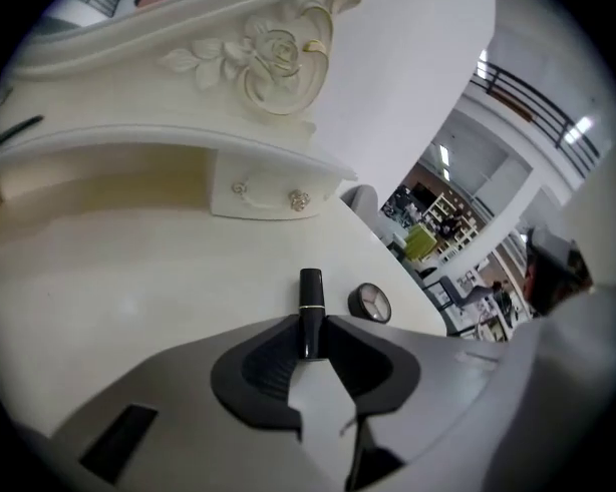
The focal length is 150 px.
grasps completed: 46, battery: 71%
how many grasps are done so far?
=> 46 grasps have been completed.
Need to know if the spot at pixel (363,157) is further from the camera than the black lipstick seen at (311,297). (yes/no)
=> yes
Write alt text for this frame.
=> Wrist-camera view of a gripper at a cream vanity table, with a large indoor space in the background.
Estimate depth: the small drawer seen at (271,194).
=> around 15cm
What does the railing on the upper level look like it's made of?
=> It looks like dark metal bars.
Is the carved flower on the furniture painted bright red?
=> No, the carved flower is cream or off-white, like the furniture around it.
Distance from the small drawer seen at (271,194) to the spot at pixel (275,237)?
=> around 5cm
